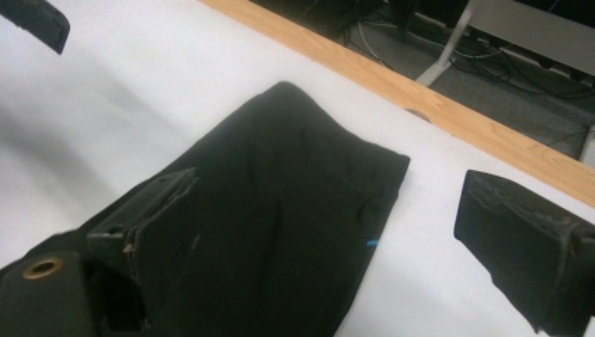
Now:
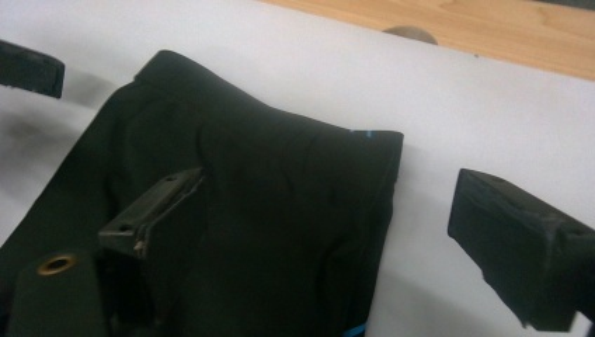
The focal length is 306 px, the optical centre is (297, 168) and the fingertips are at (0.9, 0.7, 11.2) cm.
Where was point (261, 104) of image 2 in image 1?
[338, 125]
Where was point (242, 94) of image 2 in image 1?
[328, 116]
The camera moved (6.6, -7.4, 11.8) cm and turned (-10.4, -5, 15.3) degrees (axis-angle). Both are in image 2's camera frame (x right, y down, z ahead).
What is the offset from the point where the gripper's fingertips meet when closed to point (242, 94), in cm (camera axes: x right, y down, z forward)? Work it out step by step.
In image 1: (328, 116)
Lens distortion: small
With the camera's turn undone = (328, 116) rotated by (10.4, 5, -15.3) degrees = (334, 45)
Shift in x = 334 − 242 = 92 px
Pixels from centre = 334 − 297 = 37 px
Depth = (focal length × move right − pixels from centre × move ahead) ÷ shift = (306 × 6.6 − 37 × 11.8) ÷ 92 = (2019.6 − 436.6) ÷ 92 = 1583 ÷ 92 = 17.2 cm
Right of the camera = (x − centre x) × depth ÷ focal length = (242 − 297) × 17.2 ÷ 306 = -3.1 cm
Down from the camera = (y − centre y) × depth ÷ focal length = (94 − 168) × 17.2 ÷ 306 = -4.2 cm
Offset = (right, down, depth) − fingertips = (-3.1, -4.2, 17.2) − (0.9, 0.7, 11.2) = (-4.0, -4.9, 6.0) cm
Would the fingertips close on that exact spot? no
